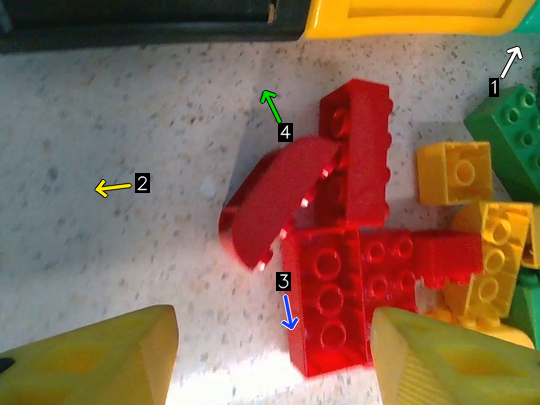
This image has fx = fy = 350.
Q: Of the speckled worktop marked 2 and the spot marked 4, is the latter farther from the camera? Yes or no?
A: yes
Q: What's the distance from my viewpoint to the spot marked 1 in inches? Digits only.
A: 8.8
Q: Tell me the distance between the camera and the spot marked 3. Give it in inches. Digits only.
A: 6.3
